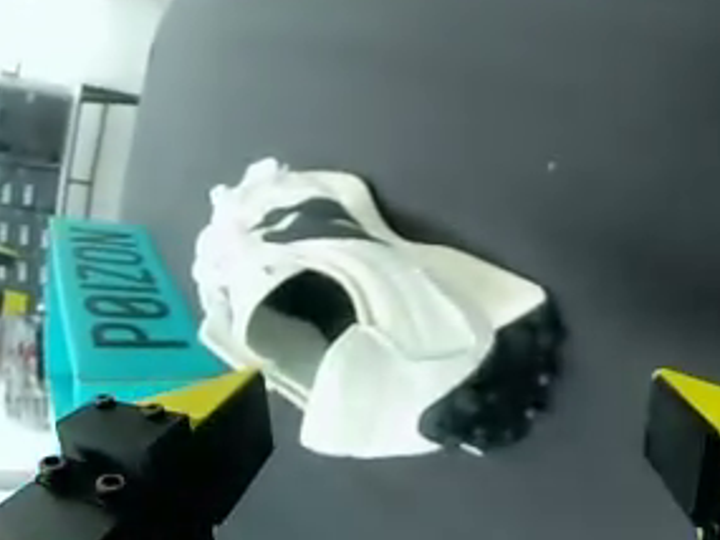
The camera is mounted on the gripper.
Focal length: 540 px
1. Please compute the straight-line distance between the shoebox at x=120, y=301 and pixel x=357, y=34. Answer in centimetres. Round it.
approx. 40 centimetres
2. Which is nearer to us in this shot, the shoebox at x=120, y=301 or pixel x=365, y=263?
pixel x=365, y=263
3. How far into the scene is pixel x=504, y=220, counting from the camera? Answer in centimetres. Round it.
approx. 26 centimetres
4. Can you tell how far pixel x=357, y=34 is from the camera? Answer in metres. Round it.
approx. 0.36 metres
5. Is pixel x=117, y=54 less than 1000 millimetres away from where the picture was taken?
no
